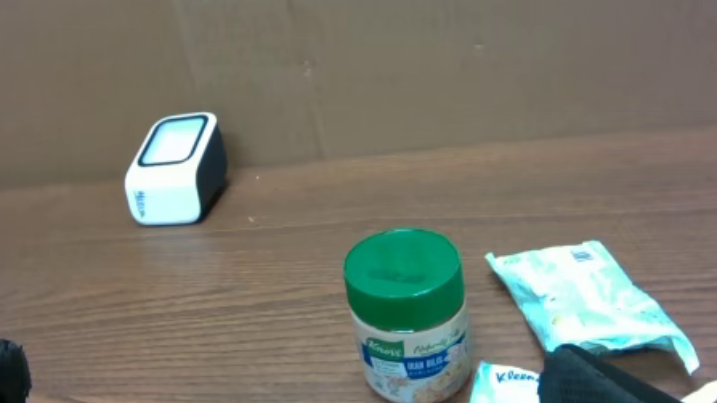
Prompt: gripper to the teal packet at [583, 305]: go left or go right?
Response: right

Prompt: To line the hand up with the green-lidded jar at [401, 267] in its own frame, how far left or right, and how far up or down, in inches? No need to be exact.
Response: right 2 inches, then down 4 inches

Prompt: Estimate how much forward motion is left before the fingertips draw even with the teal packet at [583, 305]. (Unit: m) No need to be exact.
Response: around 0.18 metres

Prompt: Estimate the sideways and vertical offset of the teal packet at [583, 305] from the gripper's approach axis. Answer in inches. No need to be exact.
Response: right 7 inches, then down 5 inches

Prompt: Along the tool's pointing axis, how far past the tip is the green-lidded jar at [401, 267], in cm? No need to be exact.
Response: around 17 centimetres

